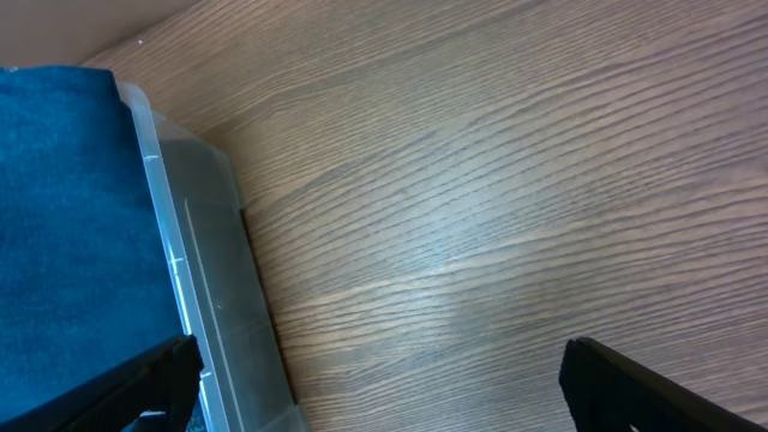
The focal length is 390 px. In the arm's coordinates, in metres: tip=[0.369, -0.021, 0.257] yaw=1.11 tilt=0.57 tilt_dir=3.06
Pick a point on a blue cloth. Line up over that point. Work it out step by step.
Blue cloth: at (111, 293)
Going straight down, the gripper lands at: (449, 282)
Error right in the image ≈ -0.247 m
Error up in the image ≈ -0.006 m
Image right, in the arm's axes = (cos(yaw), sin(yaw)) = (cos(1.11), sin(1.11)) = (0.445, 0.896)
Image up, in the arm's axes = (-sin(yaw), cos(yaw)) = (-0.896, 0.445)
Move = error right × image right + error up × image up = -0.247 × (0.445, 0.896) + (-0.006) × (-0.896, 0.445) = (-0.105, -0.224) m
Goal = tip + move = (0.369, -0.021) + (-0.105, -0.224) = (0.264, -0.245) m
Length of the move = √((-0.105)² + (-0.224)²) = 0.247 m
Lined up to begin with (within 0.02 m)? 0.247 ≥ 0.02, so no
